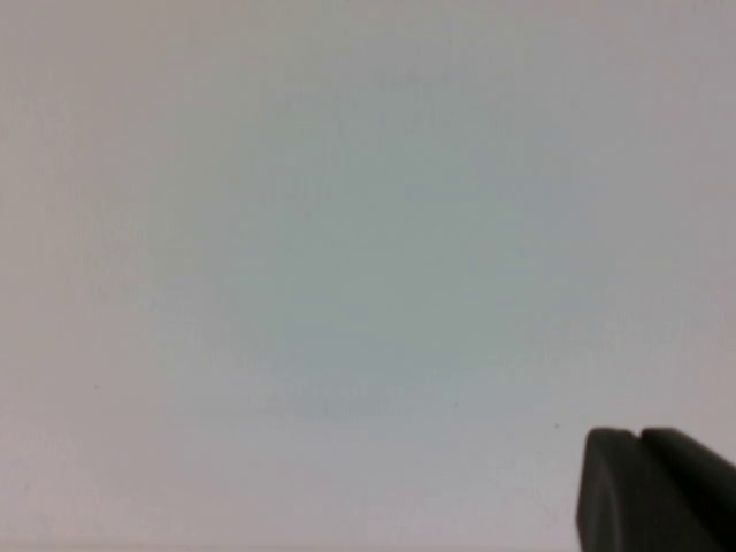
The z-distance from the camera to pixel (211, 113) is 20.0 inches.
Measured from the camera, pixel (307, 335) is 22.1 inches away.
Measured from the camera, pixel (78, 67) is 19.5 inches away.
Measured from the camera, pixel (475, 328) is 22.4 inches away.
The Euclidean distance from pixel (248, 153) to pixel (211, 113) measures 1.5 inches.
A string stretched from pixel (501, 397) to pixel (307, 335) would measure 6.7 inches.
Pixel (163, 169) appears at a camera distance of 20.5 inches.
